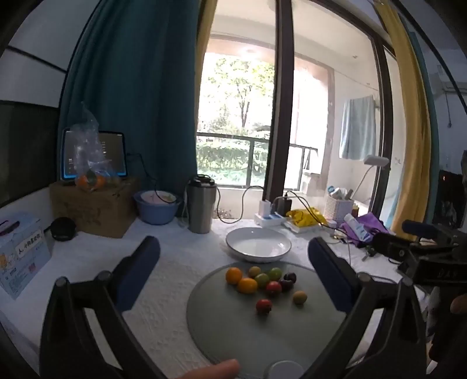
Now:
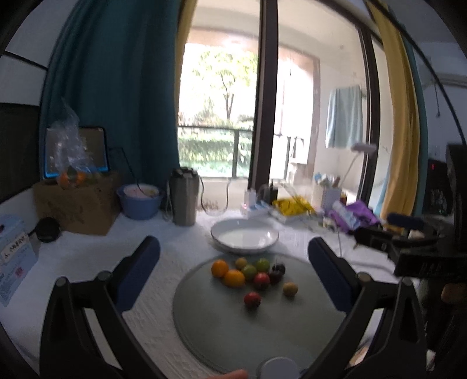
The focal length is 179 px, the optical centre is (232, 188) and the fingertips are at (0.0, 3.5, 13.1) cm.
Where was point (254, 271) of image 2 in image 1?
[266, 279]
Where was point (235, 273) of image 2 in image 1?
[248, 280]
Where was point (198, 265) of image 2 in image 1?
[213, 271]
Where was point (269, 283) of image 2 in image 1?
[280, 291]
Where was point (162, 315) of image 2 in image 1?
[176, 317]
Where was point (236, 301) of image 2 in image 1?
[248, 307]
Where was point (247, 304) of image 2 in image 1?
[259, 310]
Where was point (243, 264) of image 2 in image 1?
[256, 272]
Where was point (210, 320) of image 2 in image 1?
[222, 323]
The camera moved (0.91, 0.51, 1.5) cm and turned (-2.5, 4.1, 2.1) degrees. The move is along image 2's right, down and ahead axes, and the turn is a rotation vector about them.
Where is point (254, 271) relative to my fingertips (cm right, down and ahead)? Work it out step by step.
In image 1: (266, 279)
Lens distortion: too large to triangulate
Estimated depth ≈ 31.2 cm
Right of the camera ≈ 4.2 cm
Down from the camera ≈ 15.9 cm
From the fingertips = (right, down, depth) - fingertips = (4.2, 15.9, 31.2) - (0.0, 3.5, 13.1) = (4.2, 12.4, 18.1) cm
Is that point where the fingertips would close? no
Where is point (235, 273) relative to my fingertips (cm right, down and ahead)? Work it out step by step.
In image 1: (248, 280)
Lens distortion: too large to triangulate
Estimated depth ≈ 29.6 cm
Right of the camera ≈ 0.6 cm
Down from the camera ≈ 15.3 cm
From the fingertips = (right, down, depth) - fingertips = (0.6, 15.3, 29.6) - (0.0, 3.5, 13.1) = (0.6, 11.8, 16.5) cm
Is that point where the fingertips would close? no
